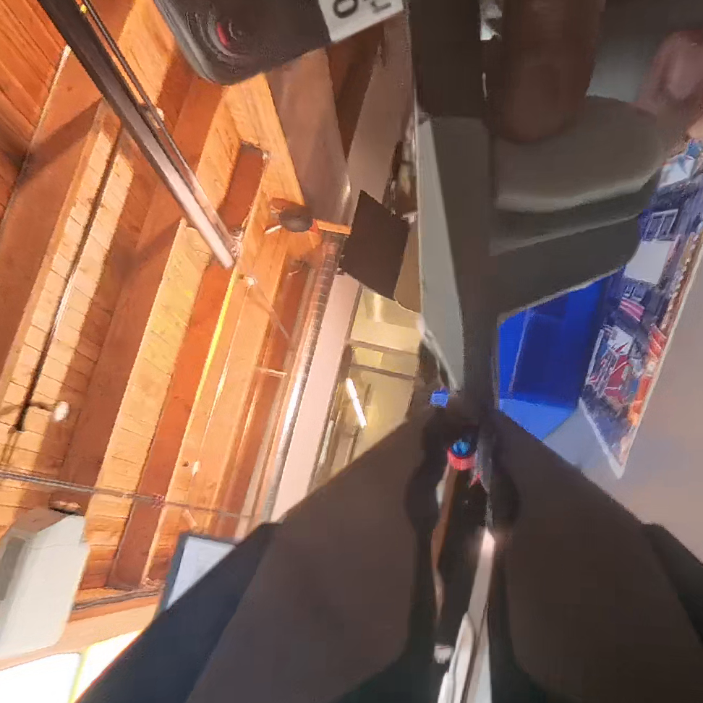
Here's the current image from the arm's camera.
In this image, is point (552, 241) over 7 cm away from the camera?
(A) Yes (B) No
A

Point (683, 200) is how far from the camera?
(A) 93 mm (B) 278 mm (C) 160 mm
B

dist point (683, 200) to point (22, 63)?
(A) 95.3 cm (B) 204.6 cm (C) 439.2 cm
C

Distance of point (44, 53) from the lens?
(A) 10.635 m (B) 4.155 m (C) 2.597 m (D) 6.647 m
B

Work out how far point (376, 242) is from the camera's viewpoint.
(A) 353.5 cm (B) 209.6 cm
B

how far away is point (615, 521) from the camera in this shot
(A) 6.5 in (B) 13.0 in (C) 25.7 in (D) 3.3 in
D

